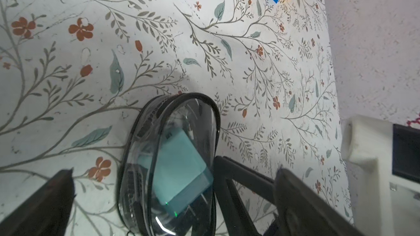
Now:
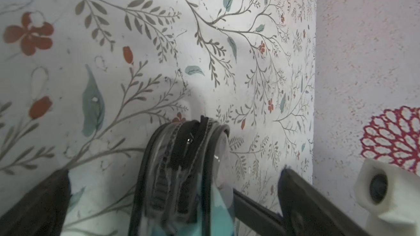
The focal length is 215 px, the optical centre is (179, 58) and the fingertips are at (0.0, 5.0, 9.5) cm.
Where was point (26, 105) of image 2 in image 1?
[78, 68]
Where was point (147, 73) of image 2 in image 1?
[153, 59]
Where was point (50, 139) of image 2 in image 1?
[91, 90]
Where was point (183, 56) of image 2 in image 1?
[181, 50]
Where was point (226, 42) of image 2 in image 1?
[219, 43]
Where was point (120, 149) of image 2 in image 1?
[135, 107]
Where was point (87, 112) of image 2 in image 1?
[113, 78]
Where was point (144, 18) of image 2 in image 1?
[149, 23]
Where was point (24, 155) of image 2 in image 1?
[77, 96]
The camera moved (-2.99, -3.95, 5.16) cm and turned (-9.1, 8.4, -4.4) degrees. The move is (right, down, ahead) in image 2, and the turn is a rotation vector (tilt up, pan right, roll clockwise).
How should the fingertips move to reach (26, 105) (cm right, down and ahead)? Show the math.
Same point in image 1: (78, 68)
Lens distortion: small
With the camera's turn undone = (78, 68) rotated by (9.1, -8.4, 4.4) degrees = (36, 23)
Shift in y = 23 - 105 = -82 px
Pixels from centre = 23 - 58 = -35 px
Depth = (focal length × move down - pixels from centre × move ahead) / shift = (215 × (-3.95) - (-35) × 5.16) / (-82) = (-849.25 - (-180.6)) / (-82) = -668.65 / (-82) = 8.2 cm
Right of the camera = (x - centre x) × depth / focal length = (26 - 179) × 8.2 / 215 = -5.8 cm
Down from the camera = (y - centre y) × depth / focal length = (105 - 58) × 8.2 / 215 = 1.8 cm
From the fingertips = (right, down, depth) - fingertips = (-5.8, 1.8, 8.2) - (0.0, 5.0, 9.5) = (-5.8, -3.2, -1.3) cm
Is that point where the fingertips would close? no
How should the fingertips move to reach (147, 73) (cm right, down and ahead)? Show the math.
Same point in image 1: (153, 59)
Lens distortion: small
With the camera's turn undone = (153, 59) rotated by (9.1, -8.4, 4.4) degrees = (121, 21)
Shift in y = 21 - 73 = -52 px
Pixels from centre = 21 - 58 = -37 px
Depth = (focal length × move down - pixels from centre × move ahead) / shift = (215 × (-3.95) - (-37) × 5.16) / (-52) = (-849.25 - (-190.92)) / (-52) = -658.33 / (-52) = 12.7 cm
Right of the camera = (x - centre x) × depth / focal length = (147 - 179) × 12.7 / 215 = -1.9 cm
Down from the camera = (y - centre y) × depth / focal length = (73 - 58) × 12.7 / 215 = 0.9 cm
From the fingertips = (right, down, depth) - fingertips = (-1.9, 0.9, 12.7) - (0.0, 5.0, 9.5) = (-1.9, -4.1, 3.2) cm
Is that point where the fingertips would close? no
